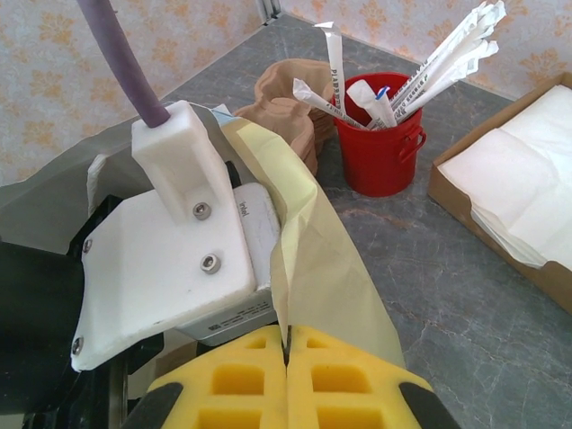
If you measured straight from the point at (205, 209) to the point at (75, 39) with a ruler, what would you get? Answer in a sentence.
They're about 667 millimetres apart.
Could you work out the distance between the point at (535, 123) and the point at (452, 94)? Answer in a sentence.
They're about 137 millimetres apart.
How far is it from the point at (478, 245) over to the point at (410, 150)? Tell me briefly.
Roughly 126 millimetres in a straight line.
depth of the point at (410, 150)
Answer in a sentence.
I'd say 381 millimetres.
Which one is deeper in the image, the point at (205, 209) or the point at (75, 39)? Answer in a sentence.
I'd go with the point at (75, 39).
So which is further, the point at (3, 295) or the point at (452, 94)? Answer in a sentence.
It would be the point at (452, 94).
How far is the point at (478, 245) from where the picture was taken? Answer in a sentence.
The camera is 377 millimetres from the point at (478, 245).
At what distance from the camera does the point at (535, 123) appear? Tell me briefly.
Depth: 395 millimetres.
